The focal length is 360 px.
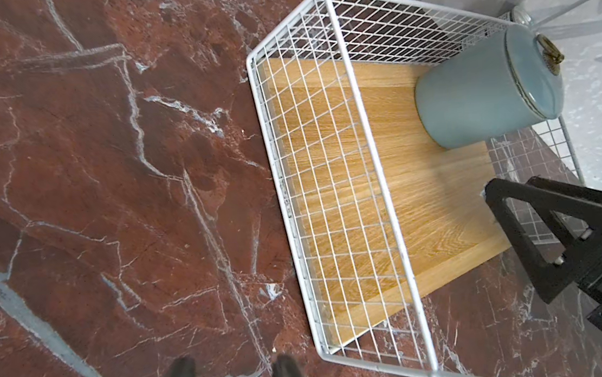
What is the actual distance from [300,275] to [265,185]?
0.200 feet

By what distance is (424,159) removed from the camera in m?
0.363

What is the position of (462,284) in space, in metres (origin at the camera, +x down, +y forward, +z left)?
(0.083, 0.381, -0.145)

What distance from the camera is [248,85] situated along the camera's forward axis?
0.851 ft

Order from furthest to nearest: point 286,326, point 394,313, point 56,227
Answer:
point 394,313, point 286,326, point 56,227

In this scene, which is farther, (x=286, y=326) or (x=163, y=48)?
(x=286, y=326)

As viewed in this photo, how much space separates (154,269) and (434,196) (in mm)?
264

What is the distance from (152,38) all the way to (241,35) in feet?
0.235

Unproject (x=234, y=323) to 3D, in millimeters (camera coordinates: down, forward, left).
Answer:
(74, 217, 41)

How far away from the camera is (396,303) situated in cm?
29.2

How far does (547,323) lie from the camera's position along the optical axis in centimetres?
47.6

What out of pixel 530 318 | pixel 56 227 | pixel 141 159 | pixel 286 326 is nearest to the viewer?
pixel 56 227

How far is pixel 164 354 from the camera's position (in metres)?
0.186

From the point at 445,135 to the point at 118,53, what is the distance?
0.974 ft

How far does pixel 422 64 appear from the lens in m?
0.405

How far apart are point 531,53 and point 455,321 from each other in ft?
0.716

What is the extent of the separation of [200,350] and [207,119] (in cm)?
13.0

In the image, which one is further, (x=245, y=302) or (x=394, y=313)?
(x=394, y=313)

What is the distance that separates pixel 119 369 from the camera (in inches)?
6.70

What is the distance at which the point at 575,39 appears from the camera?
1.657 feet

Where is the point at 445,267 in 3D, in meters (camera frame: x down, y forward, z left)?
(0.063, 0.347, -0.120)

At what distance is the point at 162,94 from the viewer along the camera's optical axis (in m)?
0.212

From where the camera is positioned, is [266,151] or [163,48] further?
[266,151]
